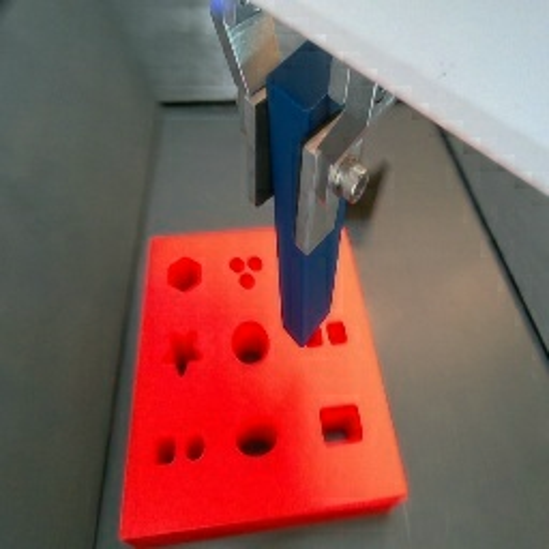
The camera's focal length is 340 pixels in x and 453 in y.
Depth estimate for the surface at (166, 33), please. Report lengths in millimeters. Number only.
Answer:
573
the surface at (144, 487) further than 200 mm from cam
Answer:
Yes.
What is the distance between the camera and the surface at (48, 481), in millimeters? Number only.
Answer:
273
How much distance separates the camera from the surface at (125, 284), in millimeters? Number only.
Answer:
403
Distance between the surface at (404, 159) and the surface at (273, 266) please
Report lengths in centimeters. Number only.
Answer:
31.3
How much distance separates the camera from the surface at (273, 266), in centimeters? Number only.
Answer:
37.4
